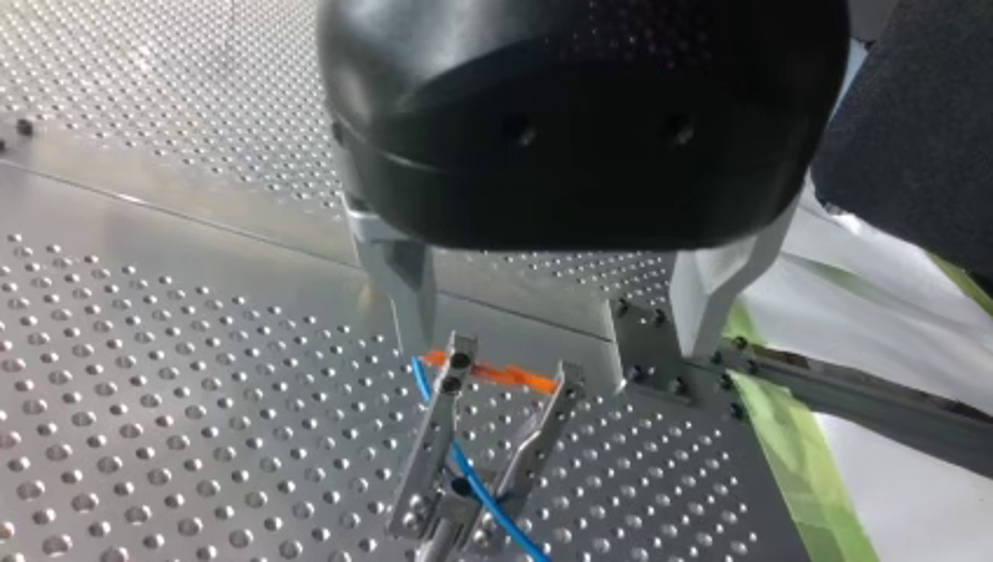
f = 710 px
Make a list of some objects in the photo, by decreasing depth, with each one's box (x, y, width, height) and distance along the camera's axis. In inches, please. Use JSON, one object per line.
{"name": "black foam block", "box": [813, 0, 180, 279], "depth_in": 38.3}
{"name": "green tape", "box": [721, 300, 47, 47], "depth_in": 23.0}
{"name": "metal bracket", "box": [698, 340, 295, 138], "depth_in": 21.9}
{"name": "metal bracket", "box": [607, 300, 89, 105], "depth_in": 19.3}
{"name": "green tape", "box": [731, 372, 147, 190], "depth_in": 18.1}
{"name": "white sheet", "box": [815, 414, 178, 148], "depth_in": 17.8}
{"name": "metal bracket", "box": [417, 478, 65, 84], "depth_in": 7.2}
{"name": "metal bracket", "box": [386, 335, 89, 204], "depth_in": 7.1}
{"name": "metal bracket", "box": [468, 363, 117, 192], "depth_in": 6.7}

